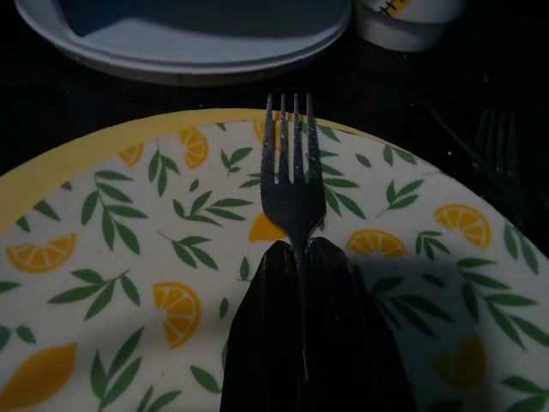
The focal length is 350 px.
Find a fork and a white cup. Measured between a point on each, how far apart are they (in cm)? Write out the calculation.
Fork: at (294, 203), depth ≈ 11.4 cm
White cup: at (395, 25), depth ≈ 22.7 cm
Gap across the image ≈ 13.6 cm
Depth gap = 22.7 − 11.4 = 11.3 cm
Total distance = √(gap across the image² + depth gap²) = √(13.6² + 11.3²) = 17.7 cm
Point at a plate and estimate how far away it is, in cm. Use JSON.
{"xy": [129, 268], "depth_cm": 10.3}
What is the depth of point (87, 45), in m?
0.17
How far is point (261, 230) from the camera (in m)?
0.12
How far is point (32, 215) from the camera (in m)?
0.11
